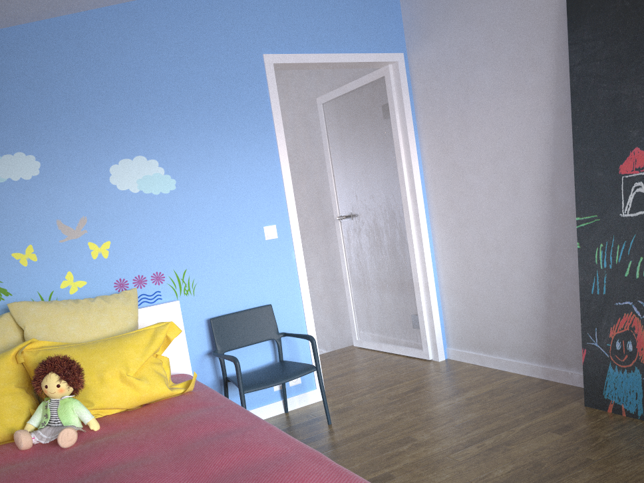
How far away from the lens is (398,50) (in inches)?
158

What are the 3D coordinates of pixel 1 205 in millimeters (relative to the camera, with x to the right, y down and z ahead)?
(-1544, -170, 2857)

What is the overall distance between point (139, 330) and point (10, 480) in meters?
0.87

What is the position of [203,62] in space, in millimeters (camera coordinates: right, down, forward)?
(-663, -1005, 3367)

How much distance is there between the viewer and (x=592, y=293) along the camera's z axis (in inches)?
112

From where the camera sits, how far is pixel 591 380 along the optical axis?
9.42 feet

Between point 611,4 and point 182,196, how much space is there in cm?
230

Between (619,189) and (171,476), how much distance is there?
2.26 m

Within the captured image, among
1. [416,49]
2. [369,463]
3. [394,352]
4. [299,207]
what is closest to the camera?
[369,463]

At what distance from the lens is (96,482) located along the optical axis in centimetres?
171

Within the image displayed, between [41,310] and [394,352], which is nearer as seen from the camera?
[41,310]

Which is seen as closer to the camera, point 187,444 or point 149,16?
point 187,444

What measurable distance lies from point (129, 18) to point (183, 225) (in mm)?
1117

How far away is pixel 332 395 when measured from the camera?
3.71 metres

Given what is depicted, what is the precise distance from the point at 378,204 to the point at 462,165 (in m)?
0.81

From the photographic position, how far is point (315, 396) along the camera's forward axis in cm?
362

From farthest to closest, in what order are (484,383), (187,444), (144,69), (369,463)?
1. (484,383)
2. (144,69)
3. (369,463)
4. (187,444)

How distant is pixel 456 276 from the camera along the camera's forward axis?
3.95 m

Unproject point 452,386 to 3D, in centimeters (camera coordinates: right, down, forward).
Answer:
(79, 88, 352)

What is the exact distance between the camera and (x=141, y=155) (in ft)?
10.4

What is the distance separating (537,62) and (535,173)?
1.91 feet

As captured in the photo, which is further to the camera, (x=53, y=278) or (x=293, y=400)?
(x=293, y=400)

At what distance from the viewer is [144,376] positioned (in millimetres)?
2449
